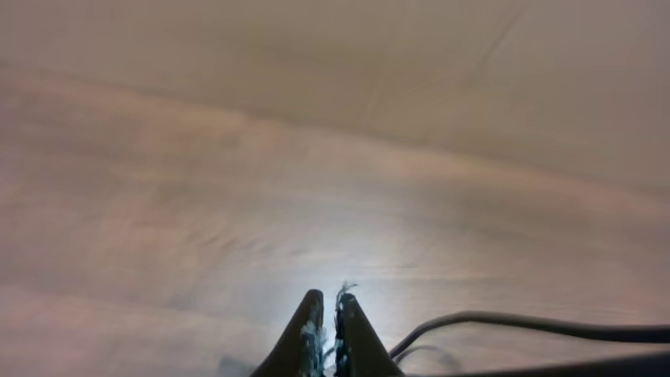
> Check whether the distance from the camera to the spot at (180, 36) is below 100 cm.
Yes.
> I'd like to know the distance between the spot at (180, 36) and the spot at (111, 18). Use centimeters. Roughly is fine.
About 10 cm apart.
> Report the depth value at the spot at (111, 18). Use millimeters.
It's roughly 507 mm from the lens.
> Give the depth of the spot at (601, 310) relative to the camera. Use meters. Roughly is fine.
About 0.62 m from the camera.
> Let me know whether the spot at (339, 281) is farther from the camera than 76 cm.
No.
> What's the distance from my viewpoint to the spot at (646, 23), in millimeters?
Its depth is about 433 mm.
